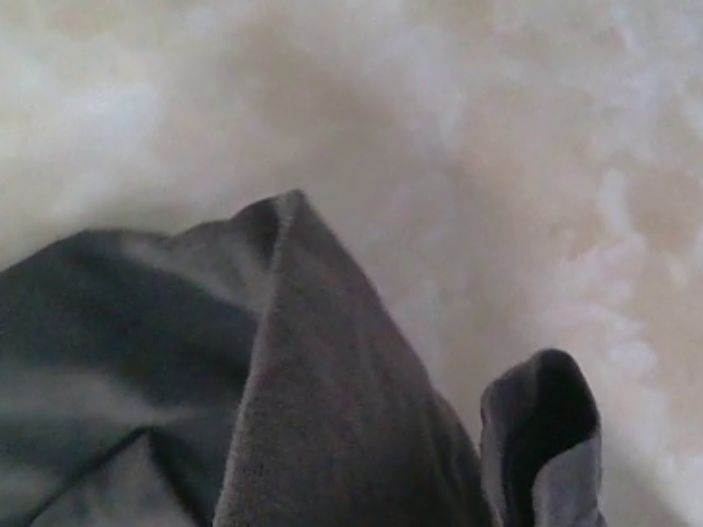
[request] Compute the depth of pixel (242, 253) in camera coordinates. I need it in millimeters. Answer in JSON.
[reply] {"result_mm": 226}
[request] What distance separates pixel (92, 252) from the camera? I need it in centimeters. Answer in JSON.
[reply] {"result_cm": 22.5}
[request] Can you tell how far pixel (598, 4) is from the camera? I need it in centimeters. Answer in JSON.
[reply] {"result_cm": 29.3}
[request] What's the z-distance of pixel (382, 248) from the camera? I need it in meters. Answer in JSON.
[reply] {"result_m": 0.259}
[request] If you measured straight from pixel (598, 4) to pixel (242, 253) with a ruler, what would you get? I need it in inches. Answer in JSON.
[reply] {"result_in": 6.8}
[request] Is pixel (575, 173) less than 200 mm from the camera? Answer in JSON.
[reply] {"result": false}
